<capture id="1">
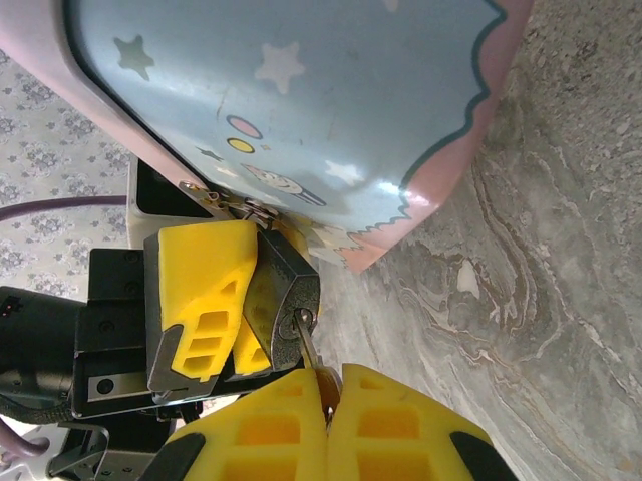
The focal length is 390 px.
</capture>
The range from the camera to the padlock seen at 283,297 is 11 cm.
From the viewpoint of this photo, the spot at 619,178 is 11 cm away.
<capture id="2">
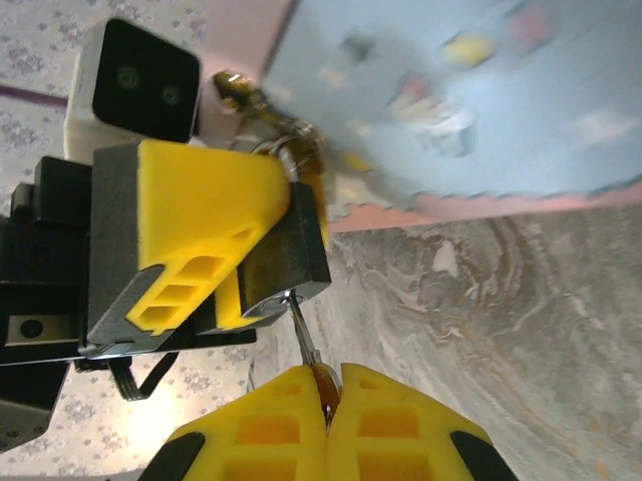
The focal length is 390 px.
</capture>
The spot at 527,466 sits 14 cm from the camera.
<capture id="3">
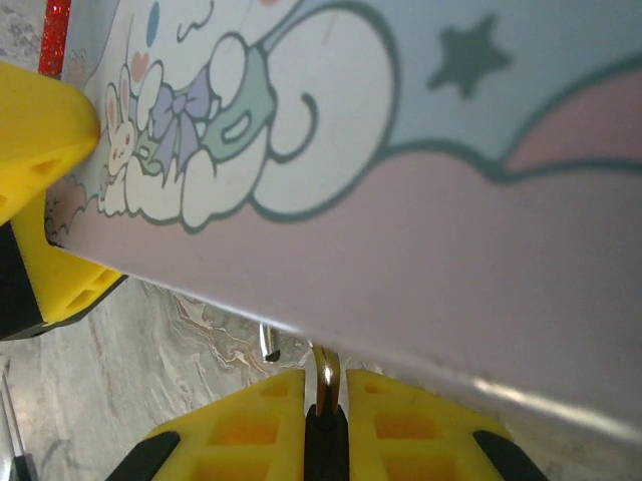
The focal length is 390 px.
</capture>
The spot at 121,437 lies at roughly 25 cm from the camera.
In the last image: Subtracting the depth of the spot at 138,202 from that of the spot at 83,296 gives 8 cm.
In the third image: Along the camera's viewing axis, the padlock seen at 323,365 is 8 cm out.
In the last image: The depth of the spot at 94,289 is 15 cm.
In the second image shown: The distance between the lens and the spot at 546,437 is 14 cm.
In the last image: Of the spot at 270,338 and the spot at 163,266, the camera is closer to the spot at 163,266.
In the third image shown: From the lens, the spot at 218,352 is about 18 cm away.
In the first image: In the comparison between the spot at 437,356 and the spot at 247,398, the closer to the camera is the spot at 247,398.
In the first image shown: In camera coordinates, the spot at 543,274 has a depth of 14 cm.
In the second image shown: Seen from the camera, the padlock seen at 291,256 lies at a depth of 10 cm.
